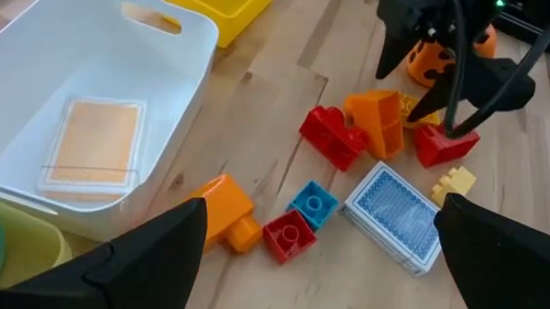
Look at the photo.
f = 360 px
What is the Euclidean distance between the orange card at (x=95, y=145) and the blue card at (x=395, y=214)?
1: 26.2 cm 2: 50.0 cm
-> 1: 26.2 cm
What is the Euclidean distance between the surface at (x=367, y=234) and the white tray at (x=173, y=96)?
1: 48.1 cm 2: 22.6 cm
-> 2: 22.6 cm
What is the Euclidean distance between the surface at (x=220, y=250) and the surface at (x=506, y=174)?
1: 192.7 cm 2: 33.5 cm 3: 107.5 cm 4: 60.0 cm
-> 2: 33.5 cm
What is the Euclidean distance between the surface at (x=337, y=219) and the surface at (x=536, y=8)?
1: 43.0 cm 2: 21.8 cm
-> 2: 21.8 cm
